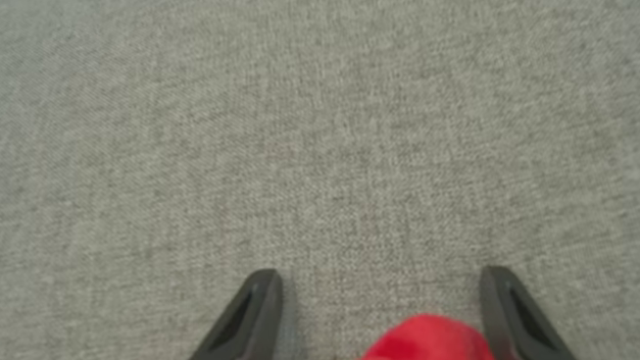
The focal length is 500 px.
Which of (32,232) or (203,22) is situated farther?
(203,22)

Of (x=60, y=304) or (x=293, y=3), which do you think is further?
(x=293, y=3)

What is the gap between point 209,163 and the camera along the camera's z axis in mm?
124

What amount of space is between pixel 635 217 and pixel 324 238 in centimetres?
5.9

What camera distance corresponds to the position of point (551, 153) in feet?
0.321

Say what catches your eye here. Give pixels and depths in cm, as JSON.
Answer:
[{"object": "grey upholstery", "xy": [524, 81], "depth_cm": 10.8}]

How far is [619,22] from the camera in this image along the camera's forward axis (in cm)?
10.9

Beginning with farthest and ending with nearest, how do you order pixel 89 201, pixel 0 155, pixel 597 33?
pixel 0 155 → pixel 89 201 → pixel 597 33

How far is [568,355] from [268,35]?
0.108 metres

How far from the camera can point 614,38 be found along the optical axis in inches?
4.22

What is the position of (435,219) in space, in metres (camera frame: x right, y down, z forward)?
(0.023, 0.008, 0.098)

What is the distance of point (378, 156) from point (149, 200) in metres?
0.056

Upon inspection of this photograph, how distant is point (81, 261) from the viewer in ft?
0.397

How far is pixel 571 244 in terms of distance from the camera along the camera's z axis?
8.8cm

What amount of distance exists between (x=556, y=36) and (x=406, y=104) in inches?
1.44

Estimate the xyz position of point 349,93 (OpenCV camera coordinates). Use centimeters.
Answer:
(0.7, -2.0, 12.1)

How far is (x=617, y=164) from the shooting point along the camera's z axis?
0.093 metres

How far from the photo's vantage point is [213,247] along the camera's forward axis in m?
0.111
